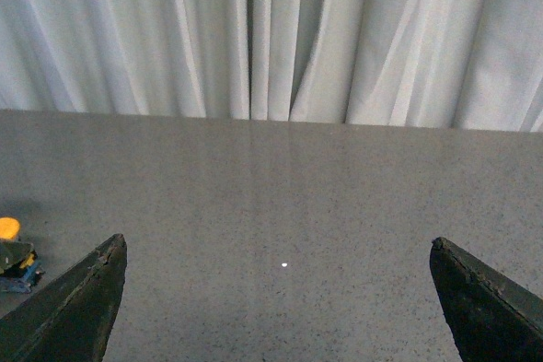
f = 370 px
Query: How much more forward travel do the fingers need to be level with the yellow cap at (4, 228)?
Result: 0.190 metres
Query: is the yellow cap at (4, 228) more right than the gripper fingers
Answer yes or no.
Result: No
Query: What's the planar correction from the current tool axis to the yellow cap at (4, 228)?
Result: Left 0.240 metres; down 0.155 metres
